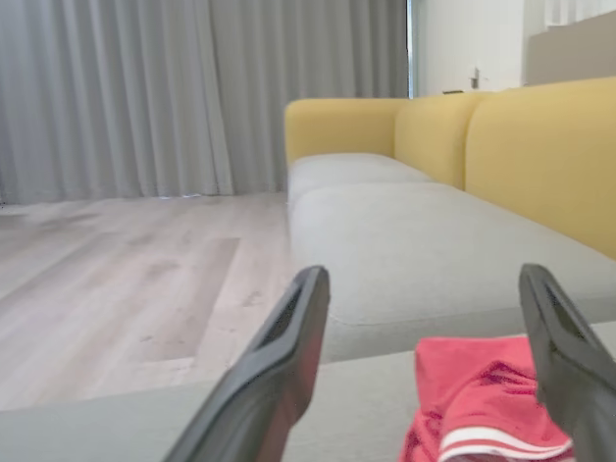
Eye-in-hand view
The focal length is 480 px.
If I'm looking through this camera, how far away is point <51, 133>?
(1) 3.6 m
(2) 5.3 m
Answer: (1)
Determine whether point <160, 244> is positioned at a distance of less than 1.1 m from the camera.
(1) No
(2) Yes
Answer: (1)
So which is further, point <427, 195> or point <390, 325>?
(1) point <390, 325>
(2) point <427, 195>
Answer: (2)
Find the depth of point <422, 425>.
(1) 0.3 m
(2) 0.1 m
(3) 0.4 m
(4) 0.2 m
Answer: (1)
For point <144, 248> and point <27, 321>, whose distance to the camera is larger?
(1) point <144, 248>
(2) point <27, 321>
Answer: (1)
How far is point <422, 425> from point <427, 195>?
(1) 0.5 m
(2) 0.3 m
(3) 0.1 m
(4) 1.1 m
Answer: (4)
